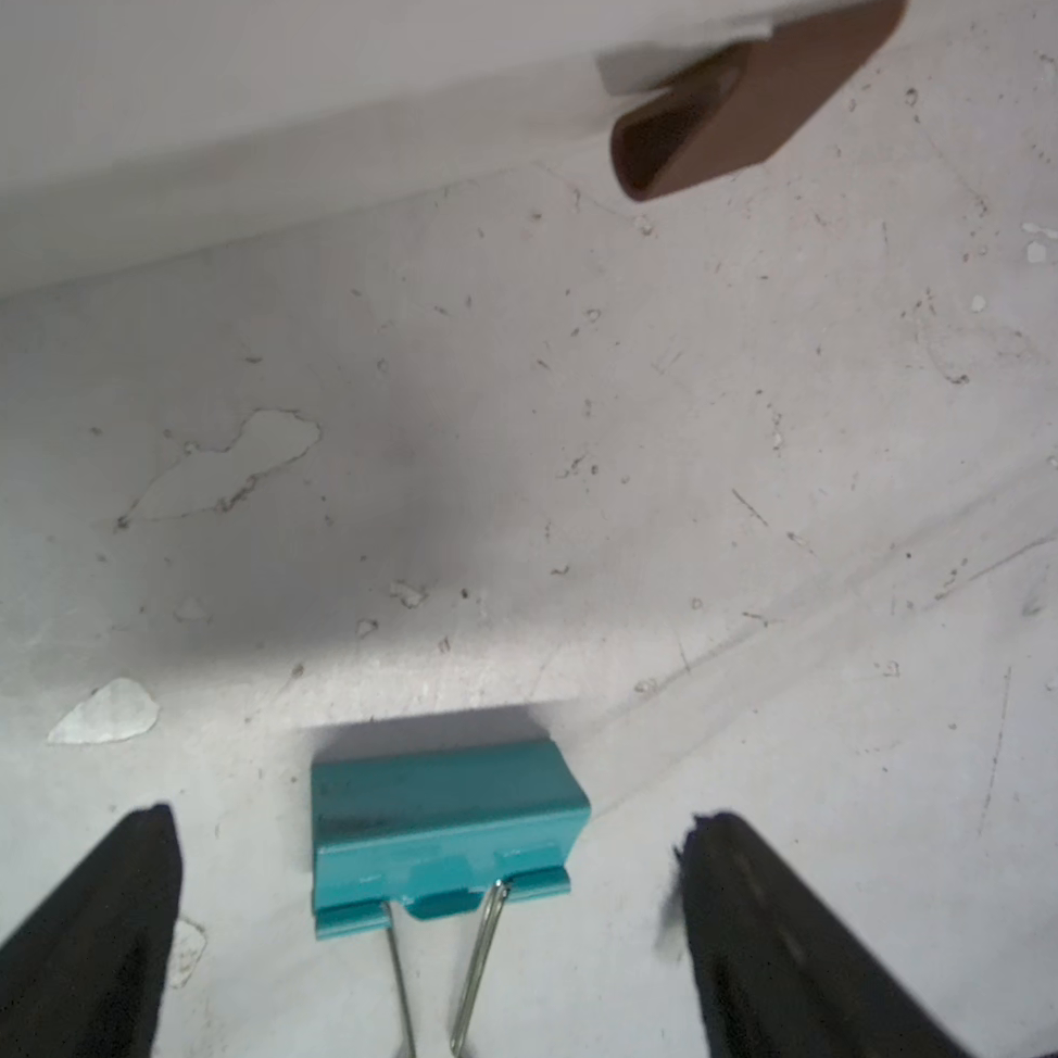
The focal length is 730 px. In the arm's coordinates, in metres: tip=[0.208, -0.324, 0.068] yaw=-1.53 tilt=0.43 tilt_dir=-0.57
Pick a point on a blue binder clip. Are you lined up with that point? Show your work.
Blue binder clip: at (441, 831)
Where the gripper would land: (381, 687)
Offset right in the picture ≈ 0.007 m
Offset up in the picture ≈ -0.017 m
Picture right, in the arm's axes = (cos(yaw), sin(yaw)) = (cos(-1.53), sin(-1.53)) = (0.041, -0.999)
Picture up, in the arm's axes = (-sin(yaw), cos(yaw)) = (0.999, 0.041)
Move = offset right * picture right + offset up * picture up = 0.007 * (0.041, -0.999) + (-0.017) * (0.999, 0.041) = (-0.017, -0.008) m
Goal = tip + move = (0.208, -0.324) + (-0.017, -0.008) = (0.191, -0.332) m
Distance to move = sqrt((-0.017)^2 + (-0.008)^2) = 0.019 m
Lined up (within 0.02 m)? 0.019 < 0.02, so yes
